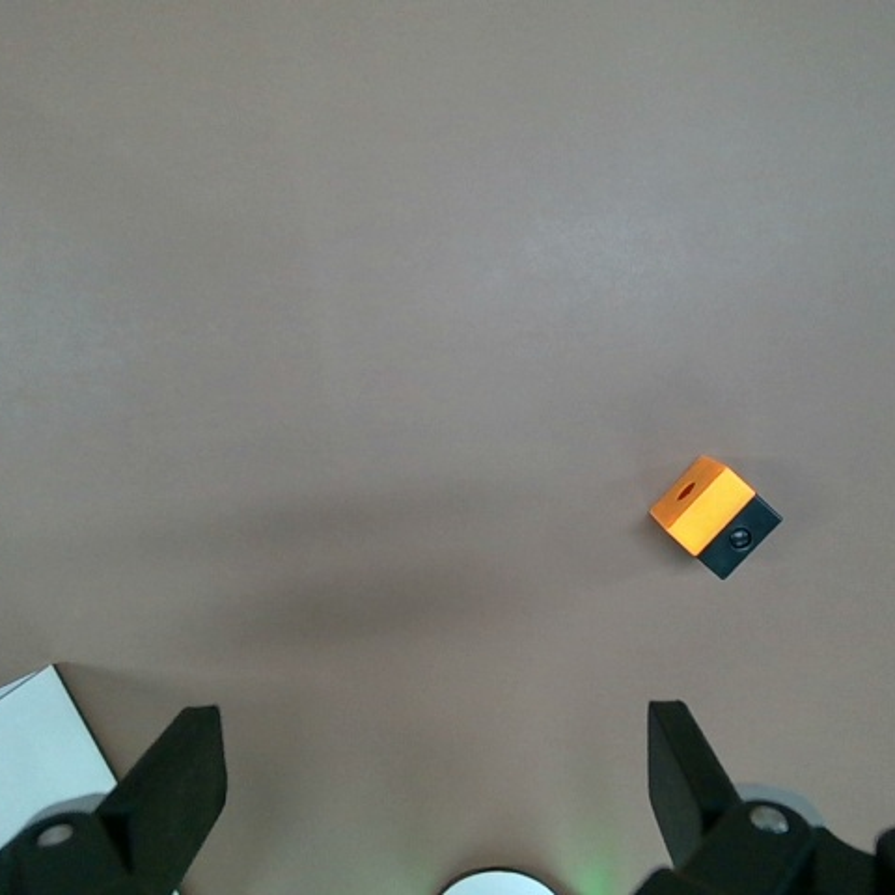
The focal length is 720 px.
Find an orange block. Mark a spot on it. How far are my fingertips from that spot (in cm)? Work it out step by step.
Where the fingertips would meet: at (436, 713), depth ~ 16.4 cm
Orange block: at (709, 495), depth ~ 58.3 cm
Ahead = object depth - fingertip depth = 58.3 - 16.4 = 41.9 cm
Right of the fingertips ~ 19.3 cm
Down from the fingertips ~ -2.4 cm
Total distance = sqrt(ahead**2 + right**2 + down**2) = sqrt(41.9**2 + 19.3**2 + (-2.4)**2) = 46.2 cm
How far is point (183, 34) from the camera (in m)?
0.61
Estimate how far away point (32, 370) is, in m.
0.66
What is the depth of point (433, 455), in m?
0.66
